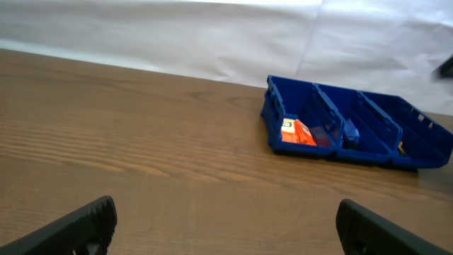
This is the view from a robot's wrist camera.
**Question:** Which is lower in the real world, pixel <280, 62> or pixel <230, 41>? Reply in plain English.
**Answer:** Pixel <280, 62> is lower.

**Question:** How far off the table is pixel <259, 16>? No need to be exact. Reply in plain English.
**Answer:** Its height is 169 mm.

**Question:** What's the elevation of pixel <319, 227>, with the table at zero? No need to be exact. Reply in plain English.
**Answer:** It's 0 mm up.

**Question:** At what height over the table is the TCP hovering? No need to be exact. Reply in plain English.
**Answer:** I'd estimate 158 mm.

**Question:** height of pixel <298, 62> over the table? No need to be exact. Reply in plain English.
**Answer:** It's 82 mm up.

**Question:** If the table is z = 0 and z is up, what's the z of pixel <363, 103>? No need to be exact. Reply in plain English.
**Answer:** Its height is 73 mm.

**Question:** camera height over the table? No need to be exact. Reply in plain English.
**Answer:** The camera is at 241 mm.

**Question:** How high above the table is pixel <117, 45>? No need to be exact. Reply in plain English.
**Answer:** Its height is 53 mm.

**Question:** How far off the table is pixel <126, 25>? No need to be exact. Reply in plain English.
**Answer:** It's 101 mm up.

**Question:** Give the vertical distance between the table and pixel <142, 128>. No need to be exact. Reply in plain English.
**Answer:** Its height is 0 mm.

